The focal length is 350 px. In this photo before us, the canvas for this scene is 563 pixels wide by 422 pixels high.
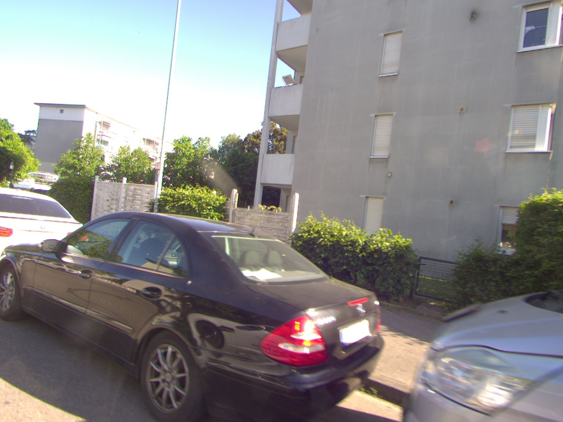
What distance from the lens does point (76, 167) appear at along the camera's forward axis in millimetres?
58623

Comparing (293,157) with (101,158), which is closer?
(293,157)

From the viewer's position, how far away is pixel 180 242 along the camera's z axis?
2823 mm

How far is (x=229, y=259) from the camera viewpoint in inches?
171

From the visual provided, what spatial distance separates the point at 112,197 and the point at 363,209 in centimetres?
892

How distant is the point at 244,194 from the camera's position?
21312mm

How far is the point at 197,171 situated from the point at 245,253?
4236 centimetres

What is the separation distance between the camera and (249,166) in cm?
2077

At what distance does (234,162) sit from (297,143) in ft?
27.0

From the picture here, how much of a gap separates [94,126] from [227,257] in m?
72.2

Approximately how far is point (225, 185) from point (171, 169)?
80.5ft

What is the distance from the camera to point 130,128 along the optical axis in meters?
74.7

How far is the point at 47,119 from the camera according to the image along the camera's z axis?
66286mm

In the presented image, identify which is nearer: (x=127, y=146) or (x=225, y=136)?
(x=225, y=136)

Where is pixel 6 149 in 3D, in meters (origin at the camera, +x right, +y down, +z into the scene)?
(-20.59, -4.40, 27.05)

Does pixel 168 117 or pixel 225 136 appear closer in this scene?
pixel 168 117

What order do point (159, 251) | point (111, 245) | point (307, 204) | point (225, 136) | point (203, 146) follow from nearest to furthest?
1. point (111, 245)
2. point (159, 251)
3. point (307, 204)
4. point (203, 146)
5. point (225, 136)

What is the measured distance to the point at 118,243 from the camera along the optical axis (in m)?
3.19

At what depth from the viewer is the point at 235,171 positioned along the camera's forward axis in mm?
20788

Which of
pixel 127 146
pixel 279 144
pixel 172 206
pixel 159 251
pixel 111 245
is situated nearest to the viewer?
pixel 111 245

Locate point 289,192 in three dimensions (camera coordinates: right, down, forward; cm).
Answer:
(37, -81, 1618)

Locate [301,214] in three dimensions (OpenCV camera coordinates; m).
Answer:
(0.77, 0.13, 13.32)

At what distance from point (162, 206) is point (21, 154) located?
2614 centimetres
